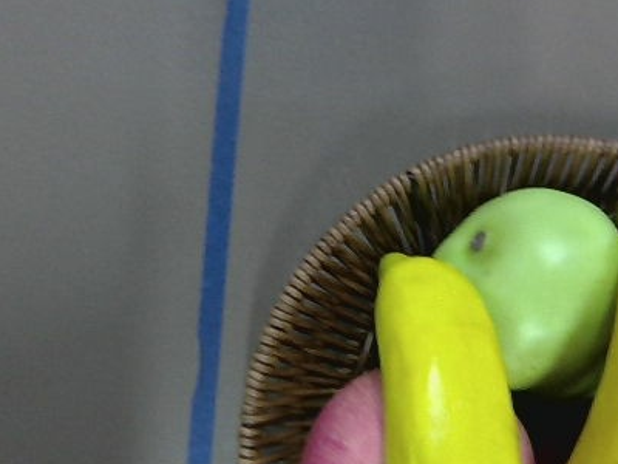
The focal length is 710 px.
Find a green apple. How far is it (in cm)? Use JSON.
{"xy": [538, 249], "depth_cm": 19.9}
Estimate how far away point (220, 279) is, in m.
0.285
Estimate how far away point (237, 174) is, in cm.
28.5
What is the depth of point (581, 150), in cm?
23.0
